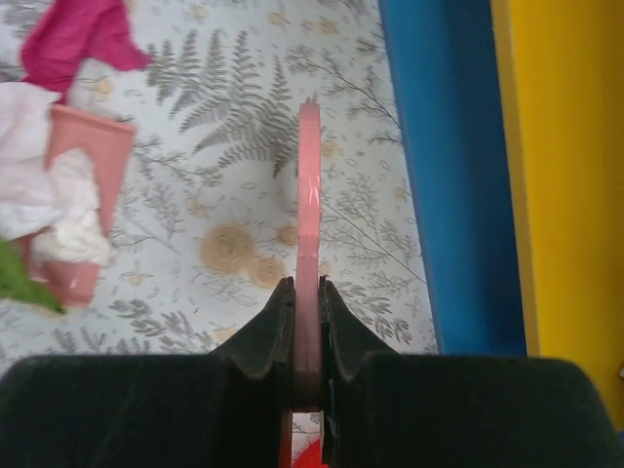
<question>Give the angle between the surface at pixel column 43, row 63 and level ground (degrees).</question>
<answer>17 deg.</answer>
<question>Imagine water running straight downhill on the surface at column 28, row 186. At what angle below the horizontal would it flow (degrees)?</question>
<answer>32 deg.</answer>
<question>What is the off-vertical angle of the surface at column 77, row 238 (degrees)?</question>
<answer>87 deg.</answer>
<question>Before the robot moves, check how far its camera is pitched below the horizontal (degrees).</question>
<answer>74 deg.</answer>
